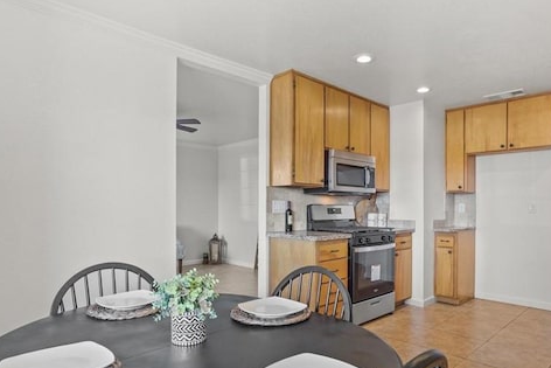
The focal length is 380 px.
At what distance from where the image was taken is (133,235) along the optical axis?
267 cm

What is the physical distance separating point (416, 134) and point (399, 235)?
1205 millimetres

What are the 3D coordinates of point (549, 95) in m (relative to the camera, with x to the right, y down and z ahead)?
(2.87, -0.93, 3.78)

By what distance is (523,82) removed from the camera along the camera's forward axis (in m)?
3.53

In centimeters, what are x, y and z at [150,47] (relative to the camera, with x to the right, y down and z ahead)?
(-89, -97, 283)

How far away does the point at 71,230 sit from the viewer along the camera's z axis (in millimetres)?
2418

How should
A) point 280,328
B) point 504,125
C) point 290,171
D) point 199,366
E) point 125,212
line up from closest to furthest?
point 199,366 → point 280,328 → point 125,212 → point 290,171 → point 504,125

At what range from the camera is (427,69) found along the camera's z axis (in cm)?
331

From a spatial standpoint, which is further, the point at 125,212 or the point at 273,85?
the point at 273,85

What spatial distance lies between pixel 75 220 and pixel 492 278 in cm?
453

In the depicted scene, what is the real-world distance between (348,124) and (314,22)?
1.66 metres

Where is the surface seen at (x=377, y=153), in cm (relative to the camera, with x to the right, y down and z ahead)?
(122, -36, 442)

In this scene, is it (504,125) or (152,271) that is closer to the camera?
(152,271)

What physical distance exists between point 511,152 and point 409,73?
1935 mm

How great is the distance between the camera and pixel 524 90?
3.76m

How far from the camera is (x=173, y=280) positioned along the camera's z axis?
1.24 m

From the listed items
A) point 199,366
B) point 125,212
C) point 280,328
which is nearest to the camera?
point 199,366

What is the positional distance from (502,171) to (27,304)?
16.0 feet

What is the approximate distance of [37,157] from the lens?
2.34 metres

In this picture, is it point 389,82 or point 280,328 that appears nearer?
point 280,328

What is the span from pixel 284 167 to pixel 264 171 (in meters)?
0.23

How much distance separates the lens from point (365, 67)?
3301 millimetres

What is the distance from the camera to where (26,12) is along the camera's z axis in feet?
7.77
